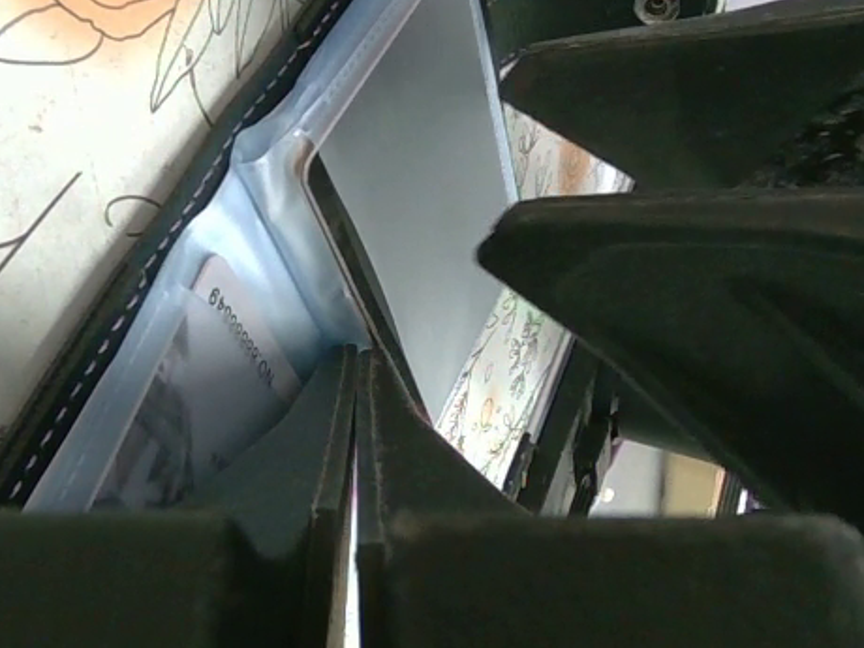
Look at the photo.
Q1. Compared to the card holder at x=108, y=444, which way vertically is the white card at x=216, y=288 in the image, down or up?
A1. Up.

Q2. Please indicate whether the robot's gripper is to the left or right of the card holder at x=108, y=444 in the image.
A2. Right.

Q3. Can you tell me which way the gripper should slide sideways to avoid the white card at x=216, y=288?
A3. Right.

